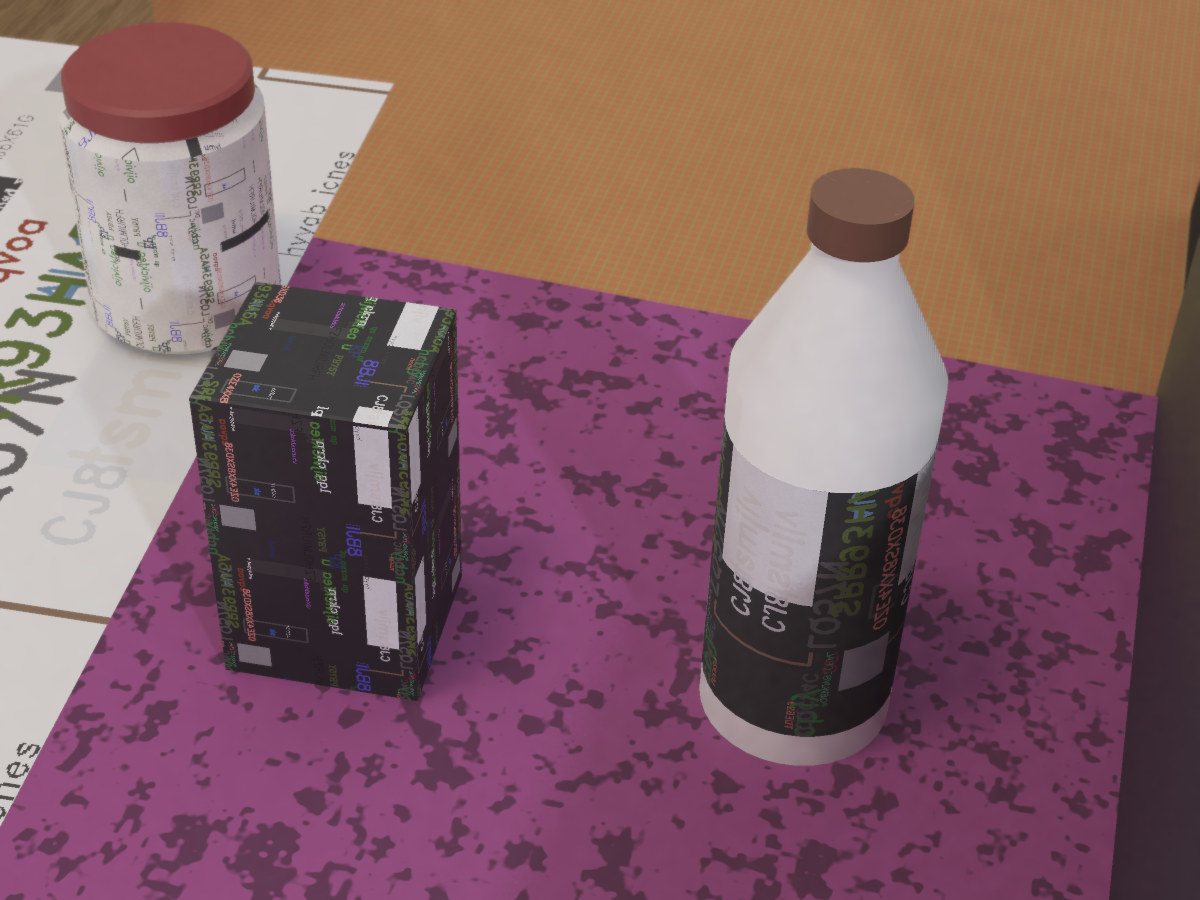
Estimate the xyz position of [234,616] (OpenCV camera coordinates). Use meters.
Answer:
(-0.128, 0.058, 0.676)

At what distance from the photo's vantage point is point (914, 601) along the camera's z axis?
734mm

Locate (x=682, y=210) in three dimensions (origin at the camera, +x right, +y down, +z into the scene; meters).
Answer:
(0.094, -0.274, 2.220)

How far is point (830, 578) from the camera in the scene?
61.2 centimetres

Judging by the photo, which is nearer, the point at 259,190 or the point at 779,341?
the point at 779,341

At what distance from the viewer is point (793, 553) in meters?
0.61

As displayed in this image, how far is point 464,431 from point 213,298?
0.398ft

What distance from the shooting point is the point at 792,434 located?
0.58 meters

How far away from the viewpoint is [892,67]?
2.49 m

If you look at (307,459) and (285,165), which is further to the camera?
(285,165)

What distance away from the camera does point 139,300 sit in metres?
0.81

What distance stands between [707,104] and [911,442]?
1.87 meters

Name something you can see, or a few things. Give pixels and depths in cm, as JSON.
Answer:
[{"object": "bottle", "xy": [823, 486], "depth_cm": 58.8}, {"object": "jar", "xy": [168, 182], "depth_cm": 77.4}]

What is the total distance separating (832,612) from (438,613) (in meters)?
0.15

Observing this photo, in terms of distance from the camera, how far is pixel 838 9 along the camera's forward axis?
8.559 ft

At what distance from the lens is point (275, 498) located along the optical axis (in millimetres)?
636

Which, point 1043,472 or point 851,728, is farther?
point 1043,472

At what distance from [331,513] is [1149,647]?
282mm
